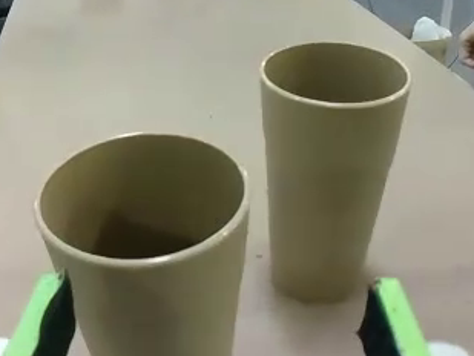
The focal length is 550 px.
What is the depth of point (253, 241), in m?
0.415
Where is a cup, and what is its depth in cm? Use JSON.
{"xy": [338, 177], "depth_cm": 29.3}
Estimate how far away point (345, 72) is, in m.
0.345
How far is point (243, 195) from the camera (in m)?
0.209
